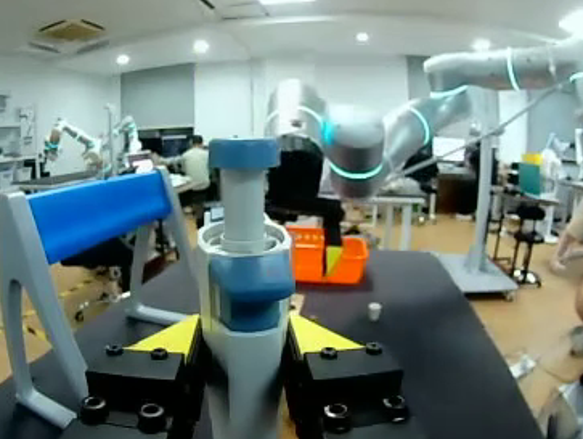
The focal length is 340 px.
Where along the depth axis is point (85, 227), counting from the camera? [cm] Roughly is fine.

About 31 cm.

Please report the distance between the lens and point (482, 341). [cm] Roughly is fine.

About 49 cm.

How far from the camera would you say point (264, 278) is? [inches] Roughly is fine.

About 3 in.

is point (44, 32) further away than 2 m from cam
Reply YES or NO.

YES.

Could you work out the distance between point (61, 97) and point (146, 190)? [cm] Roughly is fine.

About 562 cm.

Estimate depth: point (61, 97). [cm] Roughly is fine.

About 438 cm.

